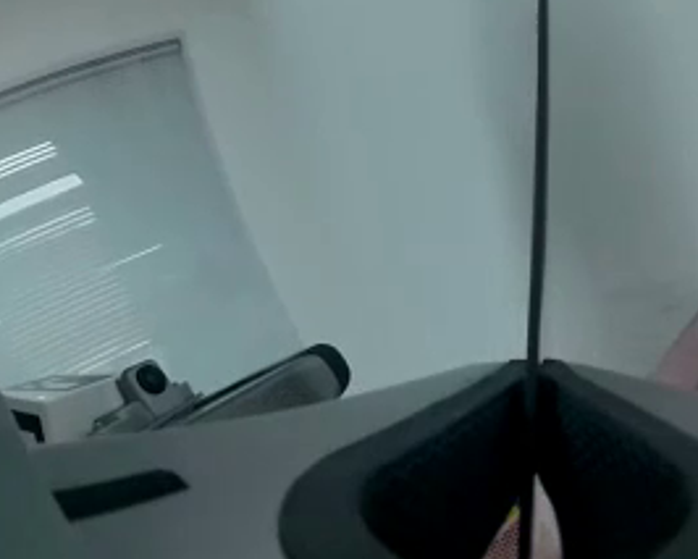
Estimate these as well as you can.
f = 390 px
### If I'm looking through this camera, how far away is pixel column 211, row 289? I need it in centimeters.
Roughly 142.3 centimeters

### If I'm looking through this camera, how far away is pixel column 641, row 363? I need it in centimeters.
Roughly 38.1 centimeters

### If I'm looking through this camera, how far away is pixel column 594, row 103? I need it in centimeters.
Roughly 27.9 centimeters

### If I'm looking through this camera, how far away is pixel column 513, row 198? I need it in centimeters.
Roughly 44.7 centimeters

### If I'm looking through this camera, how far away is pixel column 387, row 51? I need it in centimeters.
Roughly 56.4 centimeters

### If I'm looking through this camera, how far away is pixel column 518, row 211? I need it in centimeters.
Roughly 44.7 centimeters

